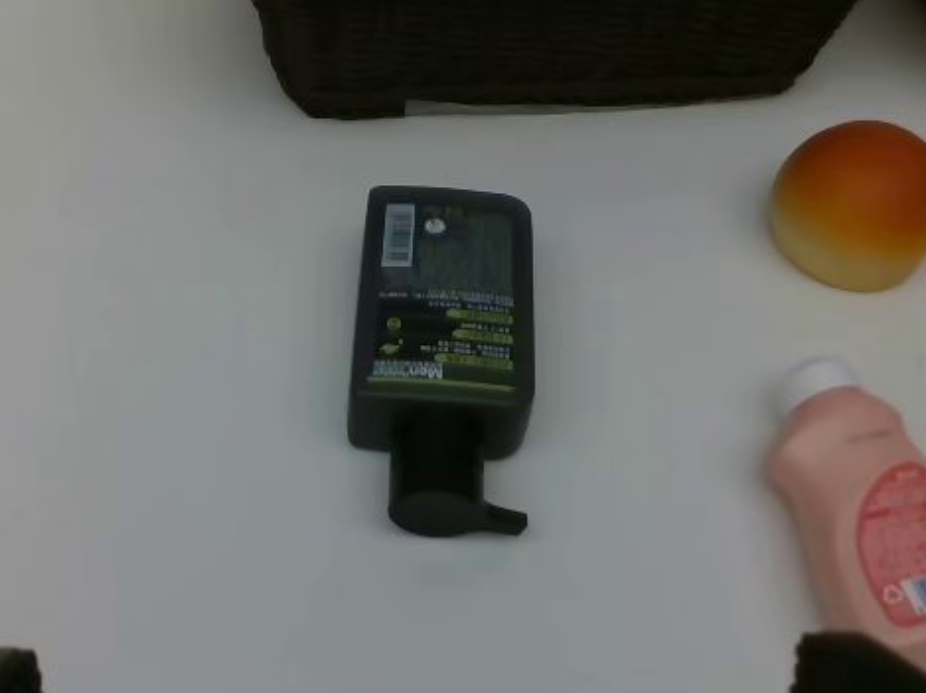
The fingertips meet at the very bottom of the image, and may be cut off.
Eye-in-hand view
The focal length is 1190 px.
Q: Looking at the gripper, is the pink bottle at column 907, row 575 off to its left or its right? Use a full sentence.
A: Measured against the claw, the pink bottle at column 907, row 575 lies right.
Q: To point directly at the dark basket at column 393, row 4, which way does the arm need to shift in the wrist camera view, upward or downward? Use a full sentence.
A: For pointing at the dark basket at column 393, row 4, the required shift in the wrist image is up.
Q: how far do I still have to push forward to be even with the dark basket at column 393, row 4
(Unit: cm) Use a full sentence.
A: The forward offset of the dark basket at column 393, row 4 from the gripper's fingertips along the gripper's axis is 38.9 centimetres.
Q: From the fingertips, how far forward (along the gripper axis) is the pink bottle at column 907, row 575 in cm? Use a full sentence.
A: Along the tool axis, the pink bottle at column 907, row 575 sits beyond the tool tip by 21.9 centimetres.
